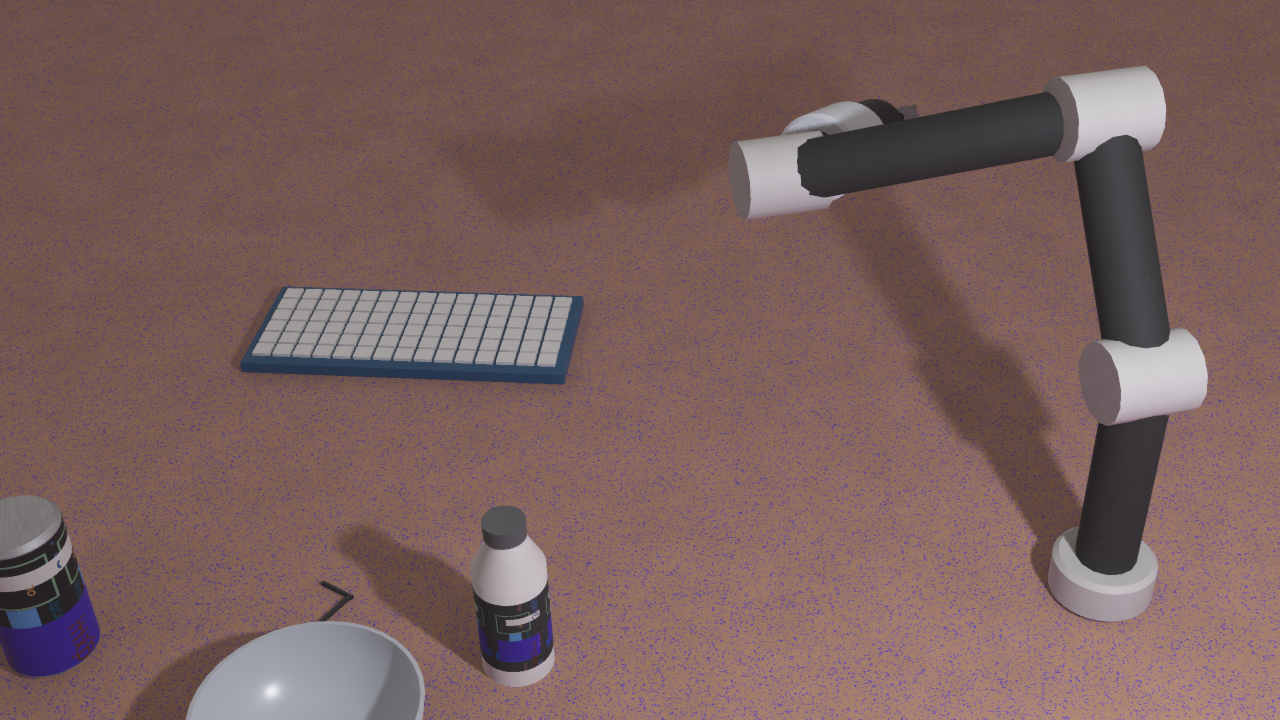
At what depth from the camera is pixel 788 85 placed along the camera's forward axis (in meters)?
1.849

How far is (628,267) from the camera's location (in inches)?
59.39

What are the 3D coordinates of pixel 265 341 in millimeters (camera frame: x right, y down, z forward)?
(-349, -17, 1388)

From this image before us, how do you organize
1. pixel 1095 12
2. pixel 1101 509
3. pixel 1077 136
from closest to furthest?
pixel 1077 136 → pixel 1101 509 → pixel 1095 12

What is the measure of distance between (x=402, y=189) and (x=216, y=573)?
2.026ft

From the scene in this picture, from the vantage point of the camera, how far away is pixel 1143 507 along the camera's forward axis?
104.5cm

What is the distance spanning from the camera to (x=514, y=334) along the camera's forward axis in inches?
54.54

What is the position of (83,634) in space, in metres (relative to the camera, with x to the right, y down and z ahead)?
(-0.400, 0.197, 1.072)

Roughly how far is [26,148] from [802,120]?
3.487 ft

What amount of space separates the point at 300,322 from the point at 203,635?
39.2 cm

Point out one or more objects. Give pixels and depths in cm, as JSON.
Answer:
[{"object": "can", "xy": [42, 591], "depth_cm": 102.8}, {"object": "keyboard", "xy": [417, 335], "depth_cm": 138.9}]

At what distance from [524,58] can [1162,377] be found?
1.156m

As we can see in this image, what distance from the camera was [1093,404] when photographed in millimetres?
1009

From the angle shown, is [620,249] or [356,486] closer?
[356,486]

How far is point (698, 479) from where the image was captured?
1.233 m

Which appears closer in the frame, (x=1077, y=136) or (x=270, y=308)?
(x=1077, y=136)

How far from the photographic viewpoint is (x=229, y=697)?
1010mm

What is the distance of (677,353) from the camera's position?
138.2cm
